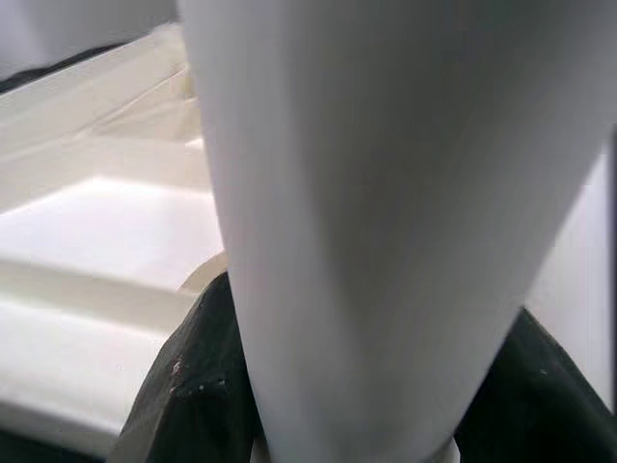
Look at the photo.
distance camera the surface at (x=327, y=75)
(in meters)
About 0.043 metres.

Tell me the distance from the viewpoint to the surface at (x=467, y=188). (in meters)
About 0.049 metres.

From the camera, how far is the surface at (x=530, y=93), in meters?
About 0.045 metres.

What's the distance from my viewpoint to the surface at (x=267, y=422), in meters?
About 0.061 metres.

